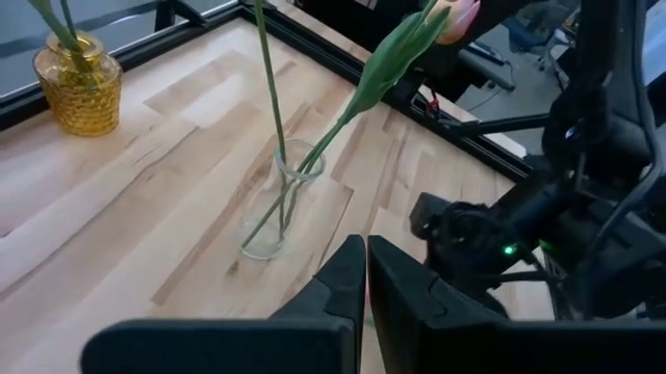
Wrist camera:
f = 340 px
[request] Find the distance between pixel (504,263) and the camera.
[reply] Somewhere near 292 mm.
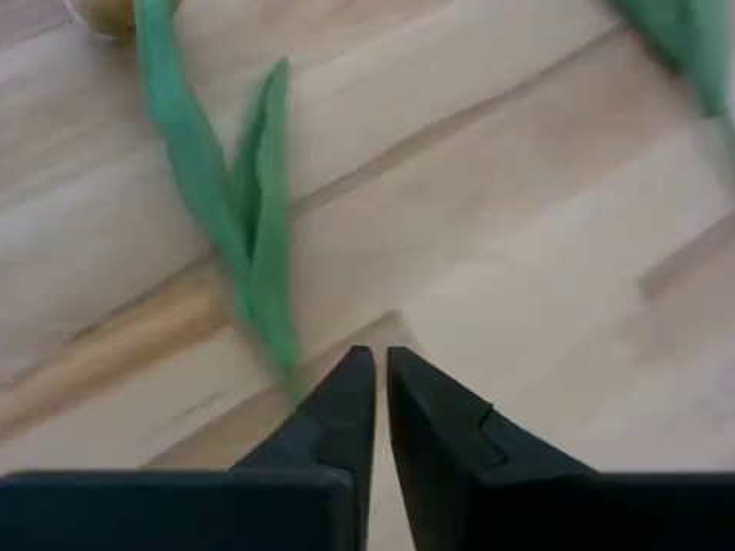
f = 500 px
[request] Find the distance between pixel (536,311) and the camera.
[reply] Somewhere near 193 mm.
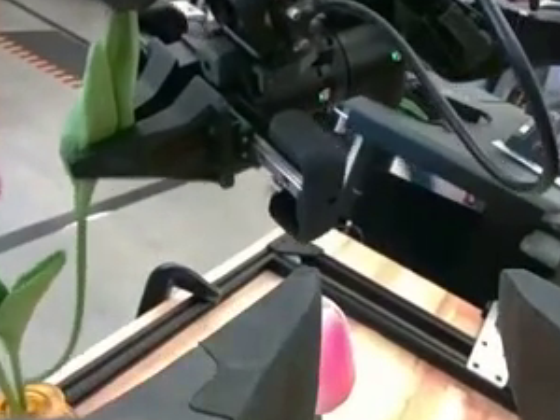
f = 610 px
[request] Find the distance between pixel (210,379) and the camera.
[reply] Somewhere near 67 mm.
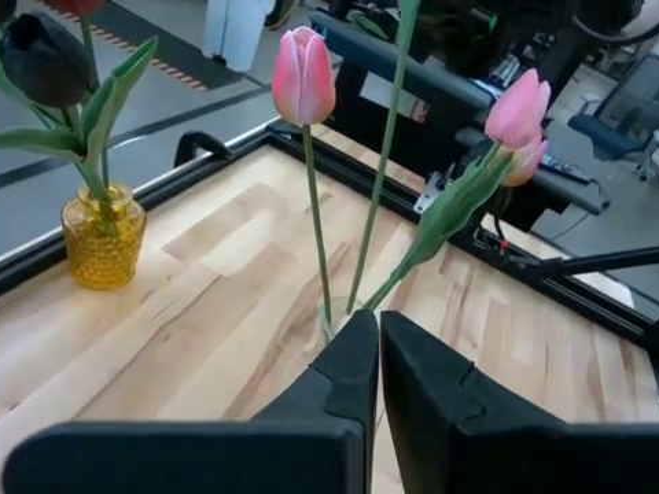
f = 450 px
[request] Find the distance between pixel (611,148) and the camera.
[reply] Somewhere near 3368 mm.
